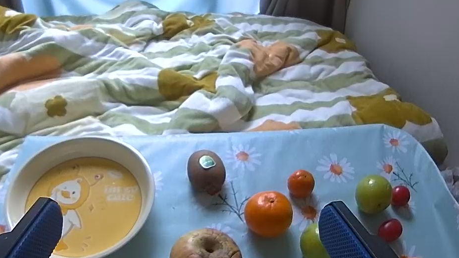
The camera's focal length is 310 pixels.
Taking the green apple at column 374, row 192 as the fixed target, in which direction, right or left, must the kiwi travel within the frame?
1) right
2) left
1
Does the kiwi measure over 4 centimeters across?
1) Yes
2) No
1
